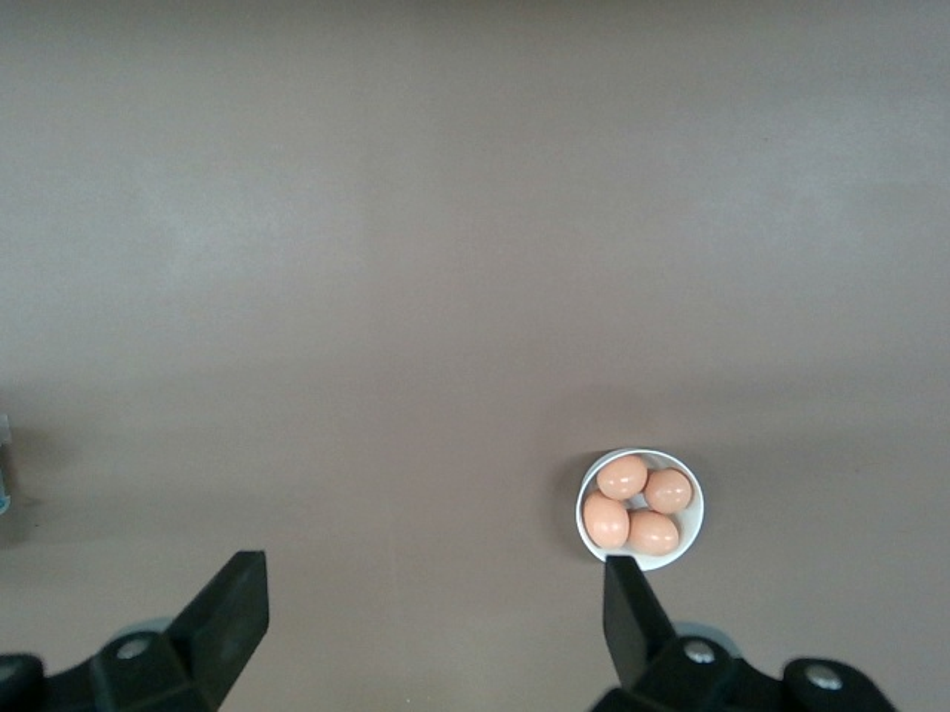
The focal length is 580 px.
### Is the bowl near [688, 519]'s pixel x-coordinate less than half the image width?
no

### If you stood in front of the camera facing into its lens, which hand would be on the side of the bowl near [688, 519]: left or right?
left

